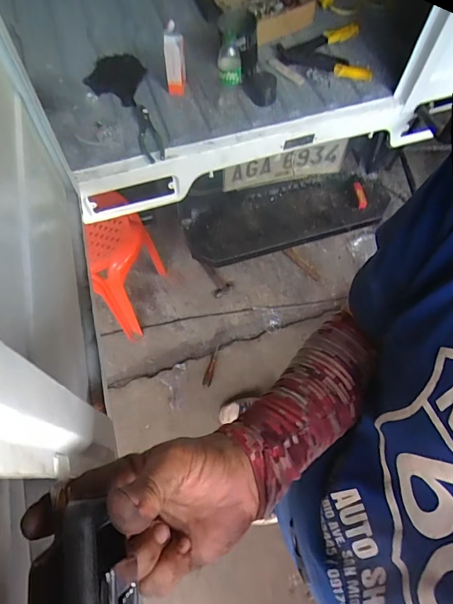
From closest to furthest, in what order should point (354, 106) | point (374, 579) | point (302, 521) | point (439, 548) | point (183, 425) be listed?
point (439, 548)
point (374, 579)
point (302, 521)
point (354, 106)
point (183, 425)

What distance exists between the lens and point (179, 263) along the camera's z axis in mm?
1553

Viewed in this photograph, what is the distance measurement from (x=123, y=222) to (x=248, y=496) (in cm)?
99.7

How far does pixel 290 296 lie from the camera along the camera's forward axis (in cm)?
152.7

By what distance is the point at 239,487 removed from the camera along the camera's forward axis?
0.841 ft

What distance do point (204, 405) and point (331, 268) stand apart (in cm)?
72.0

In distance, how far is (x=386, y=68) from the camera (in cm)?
102.1

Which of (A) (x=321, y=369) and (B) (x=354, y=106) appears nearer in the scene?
(A) (x=321, y=369)

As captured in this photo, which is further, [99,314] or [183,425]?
[99,314]

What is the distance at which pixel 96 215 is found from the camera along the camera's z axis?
1.062 meters

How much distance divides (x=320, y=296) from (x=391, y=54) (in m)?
0.801

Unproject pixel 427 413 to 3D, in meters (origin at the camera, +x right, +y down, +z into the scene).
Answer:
(0.124, 0.068, 0.244)

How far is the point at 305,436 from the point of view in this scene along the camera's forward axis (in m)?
0.306

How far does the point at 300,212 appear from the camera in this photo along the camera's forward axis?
1.209 metres

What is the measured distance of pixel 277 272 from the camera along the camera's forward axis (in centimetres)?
154.8

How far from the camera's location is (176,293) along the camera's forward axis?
1530 mm

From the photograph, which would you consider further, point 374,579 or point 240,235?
point 240,235

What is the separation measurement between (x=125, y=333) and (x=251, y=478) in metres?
1.222

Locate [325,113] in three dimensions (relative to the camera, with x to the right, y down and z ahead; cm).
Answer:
(25.4, -48.2, 101.4)

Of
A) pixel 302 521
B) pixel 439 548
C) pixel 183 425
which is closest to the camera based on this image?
pixel 439 548

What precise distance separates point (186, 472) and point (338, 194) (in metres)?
1.149

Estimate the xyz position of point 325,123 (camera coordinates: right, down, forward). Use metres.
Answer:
(0.253, -0.457, 1.014)

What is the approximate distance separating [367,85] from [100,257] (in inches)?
33.20
